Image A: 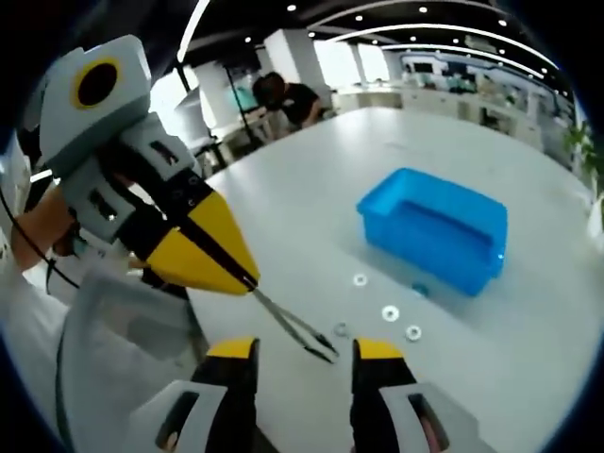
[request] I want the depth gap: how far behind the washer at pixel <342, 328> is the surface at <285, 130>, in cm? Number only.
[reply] 190.8
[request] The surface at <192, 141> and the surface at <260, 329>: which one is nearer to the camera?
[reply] surface at <260, 329>
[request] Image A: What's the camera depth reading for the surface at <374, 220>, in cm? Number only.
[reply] 21.0
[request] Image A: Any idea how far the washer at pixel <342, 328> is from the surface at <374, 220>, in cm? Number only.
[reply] 11.9
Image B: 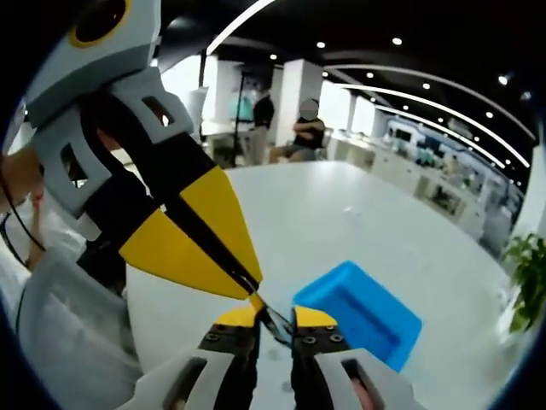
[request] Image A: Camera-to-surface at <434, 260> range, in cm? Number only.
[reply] 17.4
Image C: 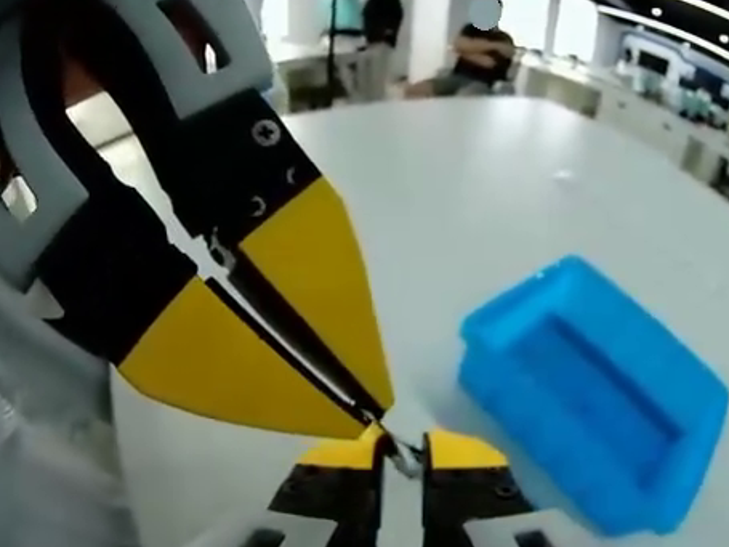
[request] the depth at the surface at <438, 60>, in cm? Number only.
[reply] 294.3
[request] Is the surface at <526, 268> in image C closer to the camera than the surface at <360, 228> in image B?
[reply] yep
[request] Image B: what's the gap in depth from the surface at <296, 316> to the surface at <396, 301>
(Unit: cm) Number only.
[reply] 11.2
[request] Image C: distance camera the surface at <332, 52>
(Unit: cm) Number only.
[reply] 143.5
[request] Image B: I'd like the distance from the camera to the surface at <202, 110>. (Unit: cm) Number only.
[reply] 58.3
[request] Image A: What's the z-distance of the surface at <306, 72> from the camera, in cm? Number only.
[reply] 252.6
